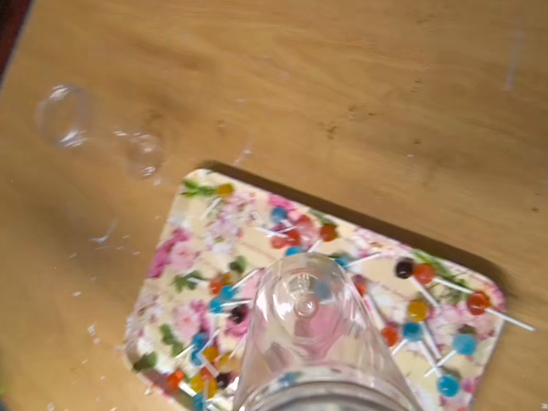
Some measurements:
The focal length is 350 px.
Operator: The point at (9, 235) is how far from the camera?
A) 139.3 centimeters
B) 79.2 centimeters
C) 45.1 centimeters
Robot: C)
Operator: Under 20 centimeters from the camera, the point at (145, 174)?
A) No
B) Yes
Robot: A)
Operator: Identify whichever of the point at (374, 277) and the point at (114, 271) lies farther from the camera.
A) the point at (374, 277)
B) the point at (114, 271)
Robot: B)
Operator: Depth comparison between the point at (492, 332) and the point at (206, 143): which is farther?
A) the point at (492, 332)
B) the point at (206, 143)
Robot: B)
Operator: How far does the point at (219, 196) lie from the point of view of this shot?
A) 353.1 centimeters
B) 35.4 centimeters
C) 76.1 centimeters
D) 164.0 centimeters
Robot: B)
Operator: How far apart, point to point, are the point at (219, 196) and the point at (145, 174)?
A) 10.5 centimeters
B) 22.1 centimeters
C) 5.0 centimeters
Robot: A)
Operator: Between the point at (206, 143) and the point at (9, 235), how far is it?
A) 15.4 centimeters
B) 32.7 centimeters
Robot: B)
